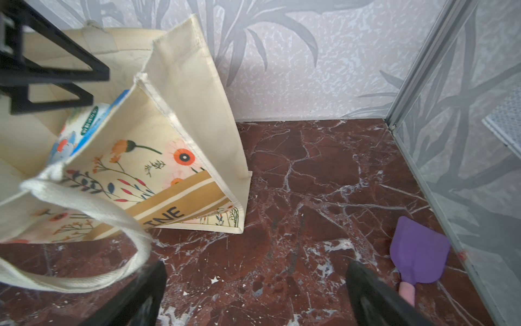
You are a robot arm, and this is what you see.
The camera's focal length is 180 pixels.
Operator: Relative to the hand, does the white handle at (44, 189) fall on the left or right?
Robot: Left.
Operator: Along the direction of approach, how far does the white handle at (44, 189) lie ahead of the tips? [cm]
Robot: 4.0 centimeters.
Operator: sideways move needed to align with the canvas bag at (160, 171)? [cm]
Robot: 11.6 centimeters left.
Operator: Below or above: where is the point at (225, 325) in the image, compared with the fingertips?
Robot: Below.
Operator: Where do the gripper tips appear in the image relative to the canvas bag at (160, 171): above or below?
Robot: Below.
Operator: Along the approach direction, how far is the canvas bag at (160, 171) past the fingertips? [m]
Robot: 0.131 meters.
